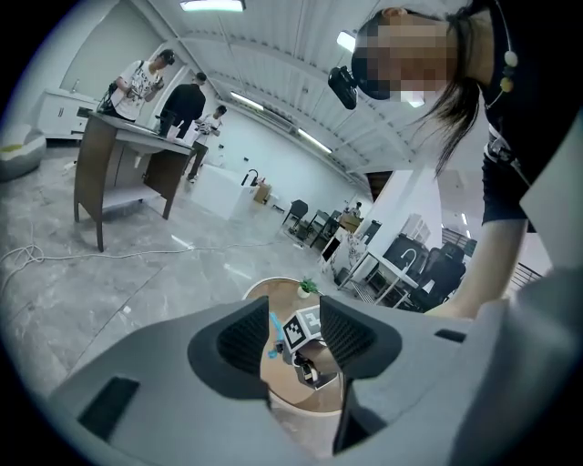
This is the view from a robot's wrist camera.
| point (297, 283) depth from viewpoint (metres) | 0.69 |
| point (262, 138) camera distance (metres) | 3.93 |
| depth of point (308, 152) (metres) | 4.20 |
| depth at point (175, 266) (metres) | 0.77 |
